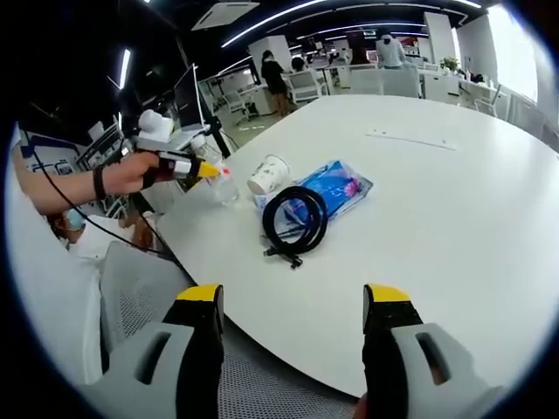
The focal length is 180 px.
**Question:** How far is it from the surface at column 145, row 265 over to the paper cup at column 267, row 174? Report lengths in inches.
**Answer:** about 12.4 in

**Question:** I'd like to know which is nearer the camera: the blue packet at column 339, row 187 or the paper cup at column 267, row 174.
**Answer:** the blue packet

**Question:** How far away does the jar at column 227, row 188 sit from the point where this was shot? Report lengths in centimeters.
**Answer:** about 40.0 cm

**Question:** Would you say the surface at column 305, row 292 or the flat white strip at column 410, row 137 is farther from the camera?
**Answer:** the flat white strip at column 410, row 137

